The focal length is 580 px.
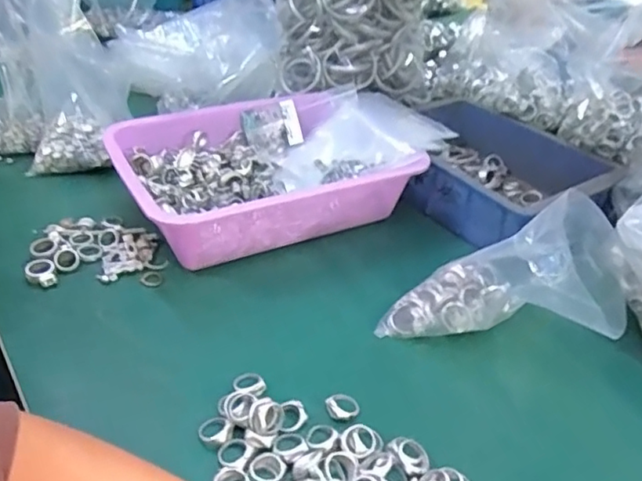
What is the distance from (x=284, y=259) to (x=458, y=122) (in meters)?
0.353

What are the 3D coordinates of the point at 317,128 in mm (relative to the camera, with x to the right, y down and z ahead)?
(-5, -139, 719)

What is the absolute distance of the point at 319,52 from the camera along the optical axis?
0.764 m

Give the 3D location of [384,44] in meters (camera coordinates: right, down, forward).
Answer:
(0.082, -0.256, 0.758)

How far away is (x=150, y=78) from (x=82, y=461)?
0.626 m

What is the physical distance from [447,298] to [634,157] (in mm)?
288

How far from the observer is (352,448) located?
15.64 inches

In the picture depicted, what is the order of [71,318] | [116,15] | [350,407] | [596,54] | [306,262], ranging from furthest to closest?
[116,15]
[596,54]
[306,262]
[71,318]
[350,407]

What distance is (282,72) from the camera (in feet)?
2.620

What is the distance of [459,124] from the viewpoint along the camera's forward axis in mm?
790

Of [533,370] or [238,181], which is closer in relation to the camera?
[533,370]

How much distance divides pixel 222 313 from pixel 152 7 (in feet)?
2.676

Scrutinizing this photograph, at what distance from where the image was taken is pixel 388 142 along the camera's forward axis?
2.136ft

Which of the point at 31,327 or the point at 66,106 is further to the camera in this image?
the point at 66,106

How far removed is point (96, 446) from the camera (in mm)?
298

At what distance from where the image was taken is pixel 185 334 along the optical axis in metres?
0.481

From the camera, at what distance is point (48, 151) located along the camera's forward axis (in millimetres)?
657

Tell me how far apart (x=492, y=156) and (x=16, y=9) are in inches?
24.42

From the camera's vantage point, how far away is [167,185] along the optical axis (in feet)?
1.959

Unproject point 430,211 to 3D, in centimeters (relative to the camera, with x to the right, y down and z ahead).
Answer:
(12.1, -3.3, 64.9)

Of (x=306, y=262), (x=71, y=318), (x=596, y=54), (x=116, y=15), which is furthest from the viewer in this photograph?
(x=116, y=15)

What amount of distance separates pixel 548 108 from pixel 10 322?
63.9 centimetres

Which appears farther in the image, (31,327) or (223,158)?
(223,158)
